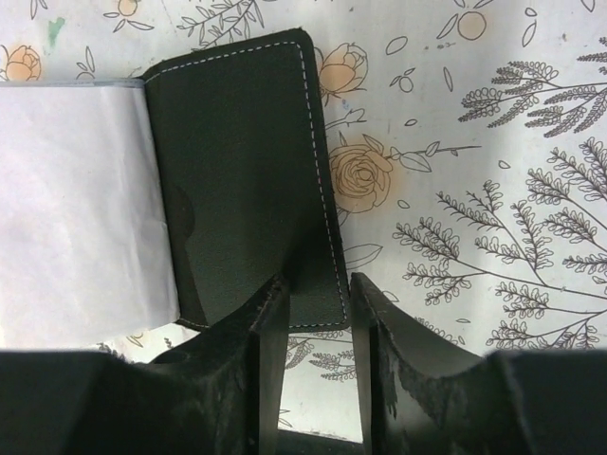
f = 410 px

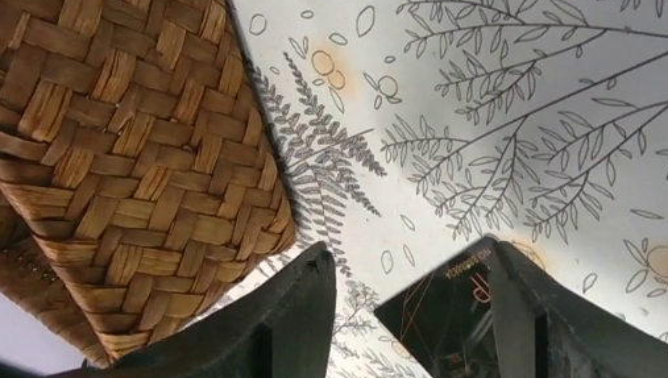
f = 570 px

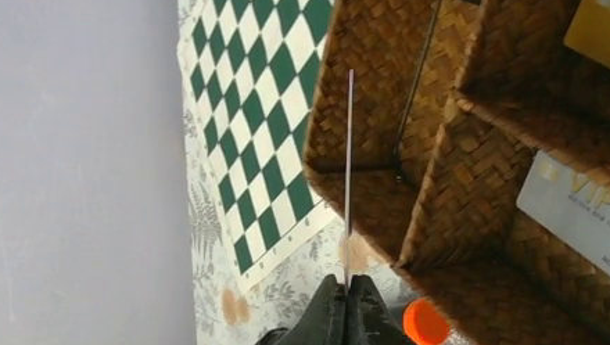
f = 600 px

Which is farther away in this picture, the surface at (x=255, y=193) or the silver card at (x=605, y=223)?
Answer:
The surface at (x=255, y=193)
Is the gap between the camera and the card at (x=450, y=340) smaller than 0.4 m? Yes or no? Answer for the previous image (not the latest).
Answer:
Yes
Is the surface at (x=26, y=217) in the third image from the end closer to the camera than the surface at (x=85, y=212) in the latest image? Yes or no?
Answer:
Yes
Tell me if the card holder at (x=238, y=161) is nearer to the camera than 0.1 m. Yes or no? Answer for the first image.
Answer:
No
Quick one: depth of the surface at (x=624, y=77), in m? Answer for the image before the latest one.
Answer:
0.11 m
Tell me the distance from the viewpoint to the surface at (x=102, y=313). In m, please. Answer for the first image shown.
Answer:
0.16 m
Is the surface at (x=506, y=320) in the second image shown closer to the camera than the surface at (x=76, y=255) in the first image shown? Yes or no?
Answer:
Yes
